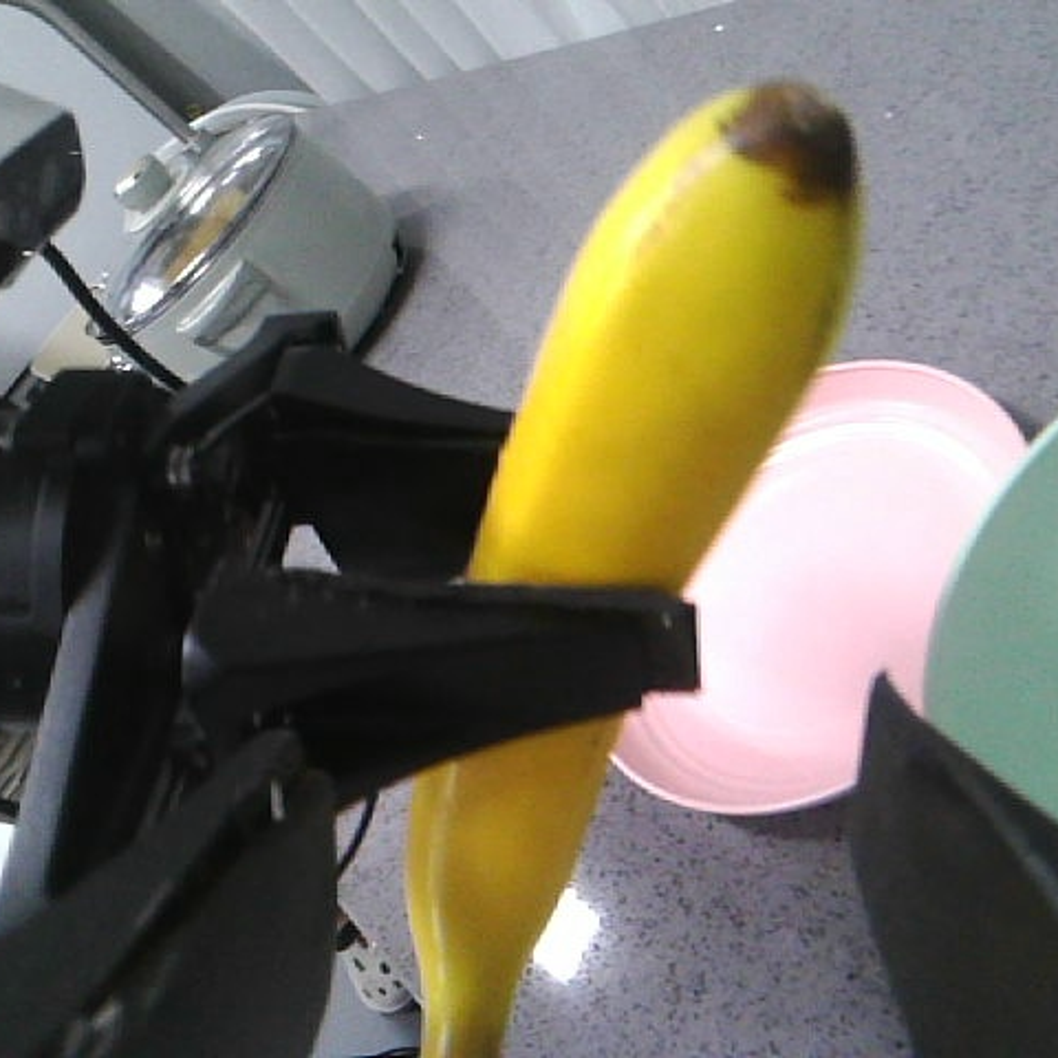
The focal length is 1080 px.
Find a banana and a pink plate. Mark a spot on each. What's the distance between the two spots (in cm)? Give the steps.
Banana: pixel (706, 296), depth ≈ 13.3 cm
Pink plate: pixel (818, 589), depth ≈ 43.2 cm
Gap in the image plane ≈ 10.3 cm
Depth gap = 43.2 − 13.3 = 29.9 cm
Distance = √(gap in the image plane² + depth gap²) = √(10.3² + 29.9²) = 31.6 cm
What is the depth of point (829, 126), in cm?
12.3
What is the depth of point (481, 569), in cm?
19.5
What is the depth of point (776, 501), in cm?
47.3
